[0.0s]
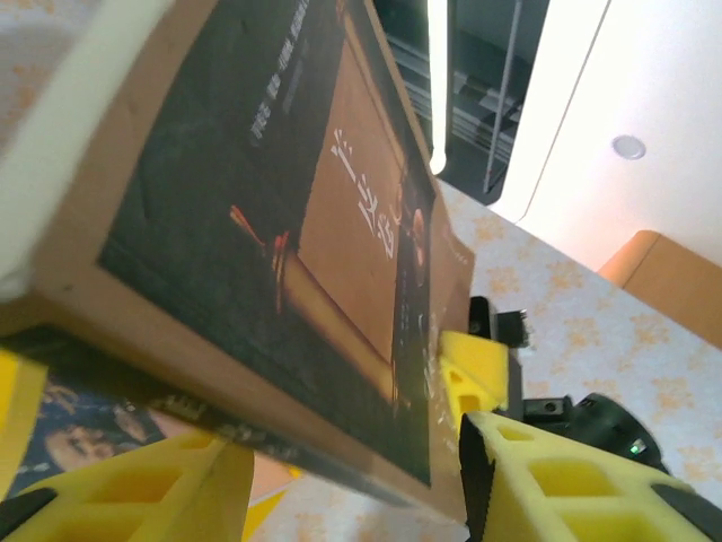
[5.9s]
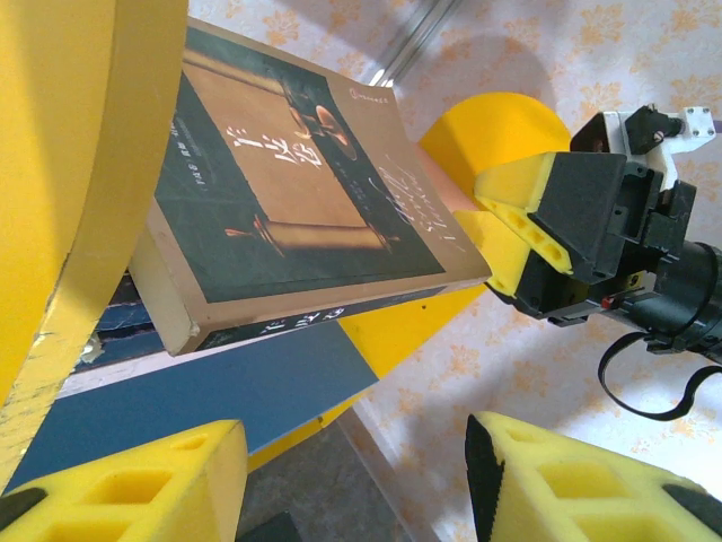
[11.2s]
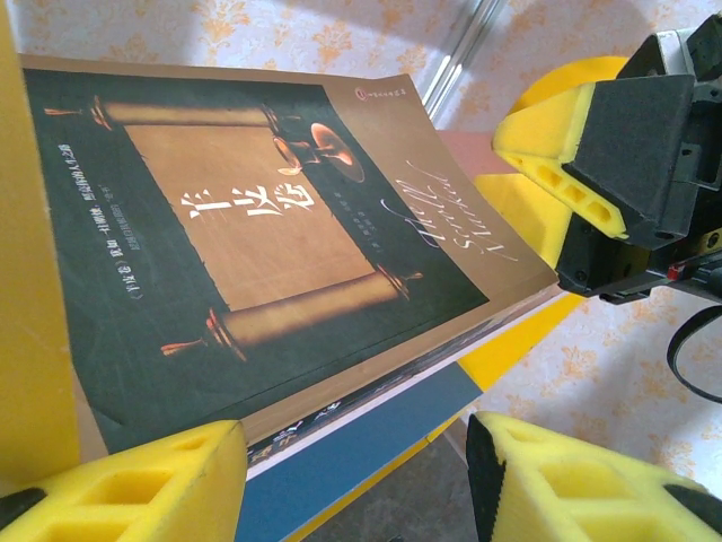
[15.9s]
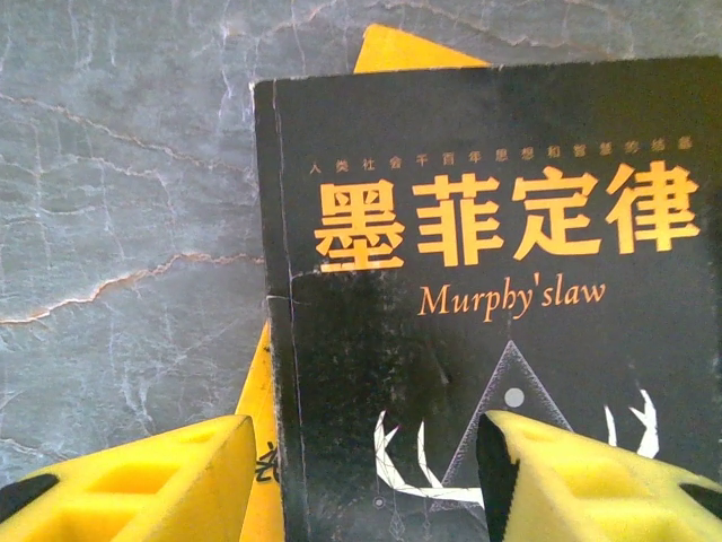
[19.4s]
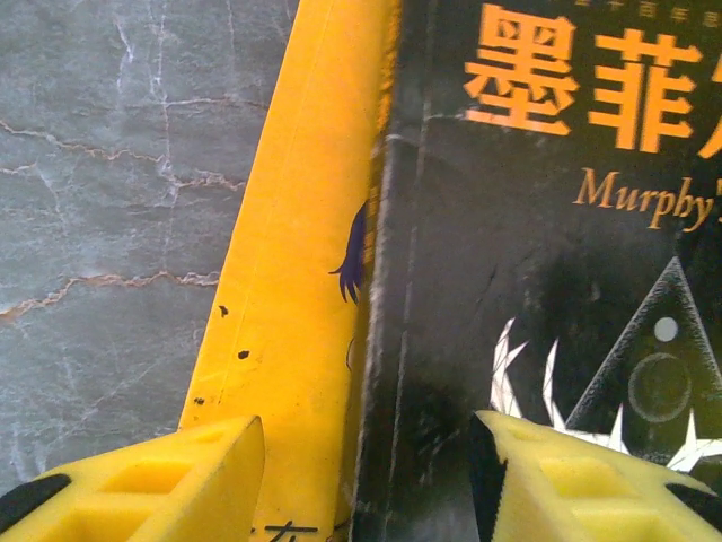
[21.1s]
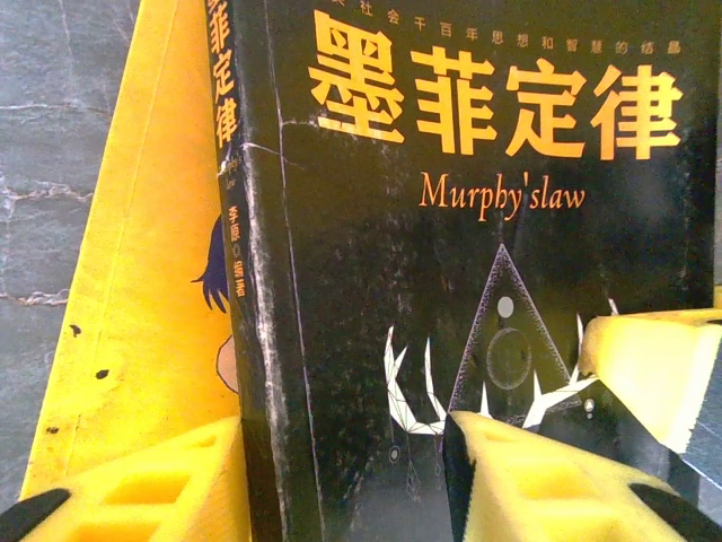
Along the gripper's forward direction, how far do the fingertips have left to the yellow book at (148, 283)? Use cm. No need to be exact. About 3 cm.
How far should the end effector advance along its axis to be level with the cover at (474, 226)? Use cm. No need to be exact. About 4 cm.
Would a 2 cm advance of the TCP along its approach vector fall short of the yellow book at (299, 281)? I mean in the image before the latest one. Yes.
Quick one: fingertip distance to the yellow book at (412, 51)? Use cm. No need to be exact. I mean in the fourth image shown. About 13 cm.
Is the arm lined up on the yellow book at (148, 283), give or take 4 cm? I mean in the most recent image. No.
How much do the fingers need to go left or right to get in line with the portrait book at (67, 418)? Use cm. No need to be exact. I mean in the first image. Left: 18 cm.
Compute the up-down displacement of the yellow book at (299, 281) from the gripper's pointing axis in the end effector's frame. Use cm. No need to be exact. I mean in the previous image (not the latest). Up: 2 cm.
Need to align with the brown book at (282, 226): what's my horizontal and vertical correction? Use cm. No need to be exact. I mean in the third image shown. Left: 3 cm / up: 2 cm.
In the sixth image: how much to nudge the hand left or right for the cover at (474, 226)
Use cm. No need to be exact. Right: 3 cm.
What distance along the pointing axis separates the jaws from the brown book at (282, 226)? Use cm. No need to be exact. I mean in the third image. About 7 cm.
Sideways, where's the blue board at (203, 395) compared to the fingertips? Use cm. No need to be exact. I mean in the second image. Left: 16 cm.
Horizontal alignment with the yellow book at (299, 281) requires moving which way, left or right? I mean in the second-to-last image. Left.
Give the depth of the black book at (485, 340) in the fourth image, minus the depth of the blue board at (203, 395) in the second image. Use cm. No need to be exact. -32 cm.
